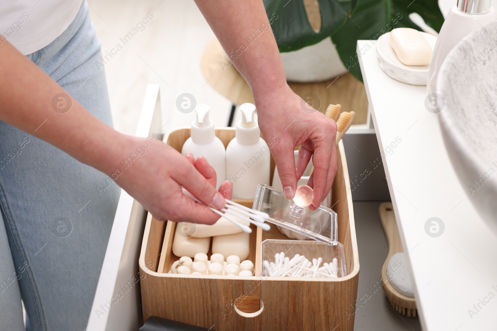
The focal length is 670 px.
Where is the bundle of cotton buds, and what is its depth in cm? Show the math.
Location: (300, 267)
Edges: (262, 264), (338, 268)
Size in pixels = √((338 - 262)² + (268 - 264)²) = 76 px
True size ≈ 9.8 cm
Distance from the camera = focal length · true size / size in pixels = 670 · 9.8 / 76 = 86.4 cm
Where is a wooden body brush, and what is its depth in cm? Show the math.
Location: (390, 275)
Edges: (385, 202), (402, 313)
Size in pixels = √((402 - 385)² + (313 - 202)²) = 112 px
True size ≈ 15.5 cm
Distance from the camera = focal length · true size / size in pixels = 670 · 15.5 / 112 = 92.7 cm
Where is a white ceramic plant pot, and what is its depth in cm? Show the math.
Location: (313, 63)
Edges: (283, 67), (341, 60)
Size in pixels = √((341 - 283)² + (67 - 60)²) = 58 px
True size ≈ 12.3 cm
Distance from the camera = focal length · true size / size in pixels = 670 · 12.3 / 58 = 142.1 cm
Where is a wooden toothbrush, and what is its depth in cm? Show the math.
Location: (340, 121)
Edges: (310, 175), (341, 105)
Size in pixels = √((341 - 310)² + (175 - 105)²) = 77 px
True size ≈ 10.7 cm
Distance from the camera = focal length · true size / size in pixels = 670 · 10.7 / 77 = 93.1 cm
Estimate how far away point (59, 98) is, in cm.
66.2
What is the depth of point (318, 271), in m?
0.851
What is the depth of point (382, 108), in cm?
85.5
